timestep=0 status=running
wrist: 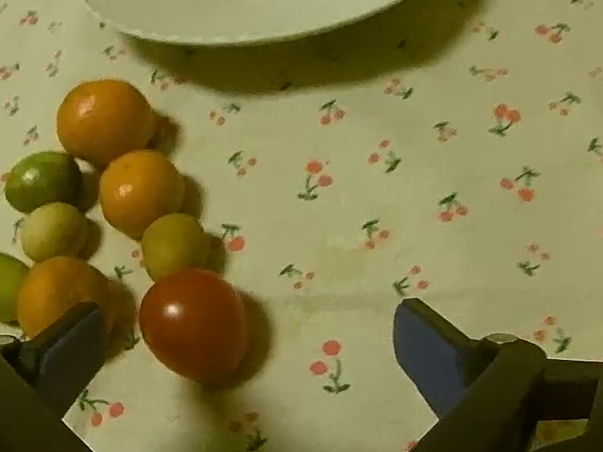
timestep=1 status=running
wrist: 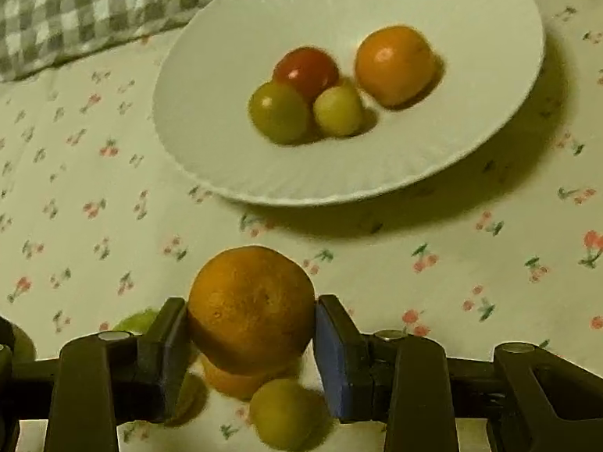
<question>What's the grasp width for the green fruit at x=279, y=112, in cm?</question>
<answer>about 3.3 cm</answer>
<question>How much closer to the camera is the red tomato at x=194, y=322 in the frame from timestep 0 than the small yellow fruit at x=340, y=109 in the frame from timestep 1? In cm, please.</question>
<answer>11.2 cm</answer>
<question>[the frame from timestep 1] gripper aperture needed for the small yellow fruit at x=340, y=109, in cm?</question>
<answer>about 2.6 cm</answer>
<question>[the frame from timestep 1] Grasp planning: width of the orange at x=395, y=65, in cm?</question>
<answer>about 4.2 cm</answer>
